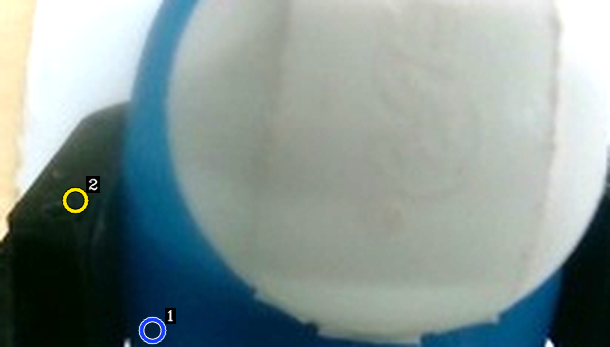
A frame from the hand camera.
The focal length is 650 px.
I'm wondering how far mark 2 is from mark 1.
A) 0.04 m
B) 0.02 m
B)
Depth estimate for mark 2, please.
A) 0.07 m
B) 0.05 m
A)
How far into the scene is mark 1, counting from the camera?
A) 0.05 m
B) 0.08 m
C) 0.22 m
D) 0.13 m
B)
